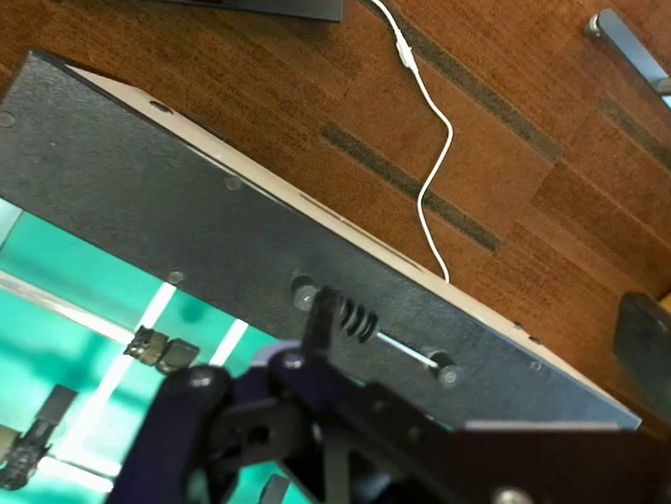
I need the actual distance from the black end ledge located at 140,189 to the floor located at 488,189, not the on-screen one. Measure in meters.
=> Roughly 1.26 meters in a straight line.
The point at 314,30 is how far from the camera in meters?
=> It's 1.34 meters away.
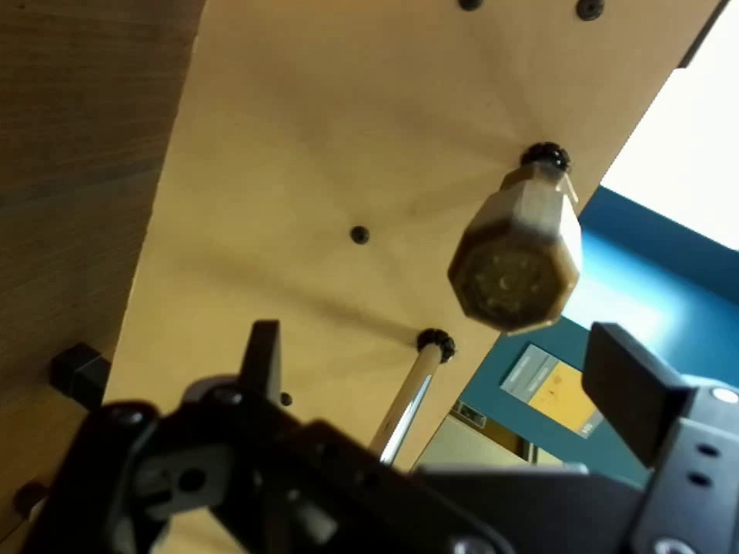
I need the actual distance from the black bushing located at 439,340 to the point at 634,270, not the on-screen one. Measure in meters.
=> Roughly 3.21 meters in a straight line.
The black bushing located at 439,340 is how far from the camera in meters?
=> It's 0.42 meters away.
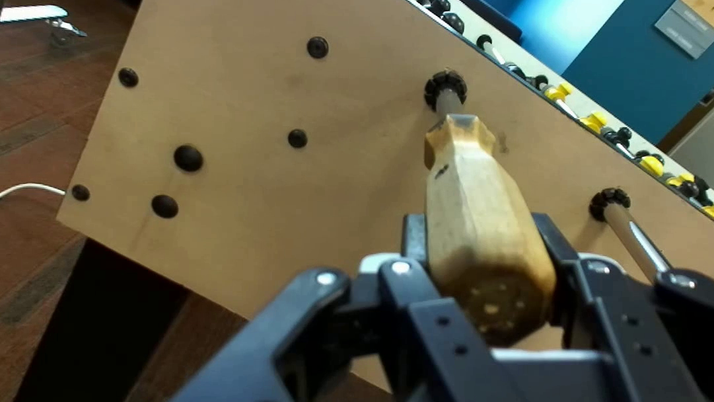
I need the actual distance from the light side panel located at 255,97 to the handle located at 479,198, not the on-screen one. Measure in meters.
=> Roughly 0.24 meters in a straight line.
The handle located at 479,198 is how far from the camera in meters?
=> It's 0.14 meters away.
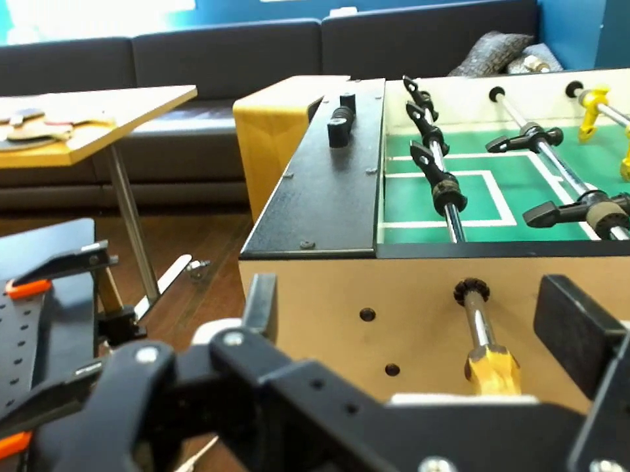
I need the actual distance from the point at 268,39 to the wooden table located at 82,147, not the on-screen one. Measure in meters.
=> Roughly 2.17 meters in a straight line.
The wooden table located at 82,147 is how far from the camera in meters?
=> It's 1.18 meters away.
